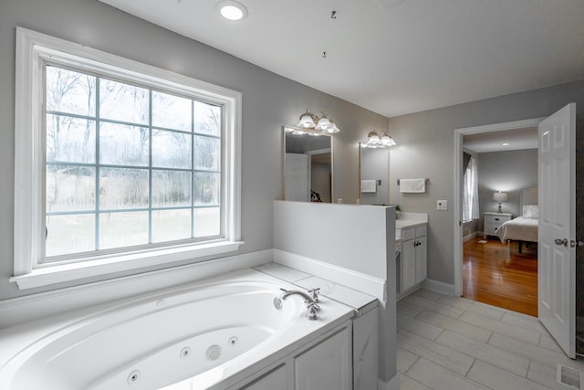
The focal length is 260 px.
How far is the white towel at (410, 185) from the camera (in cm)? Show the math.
Edges: (398, 185), (426, 185)
Actual size ≈ 37.5 cm
Apparent size = 426 − 398 = 28 px
Depth = focal length × actual size ÷ apparent size = 260 × 37.5 ÷ 28 = 348.2 cm
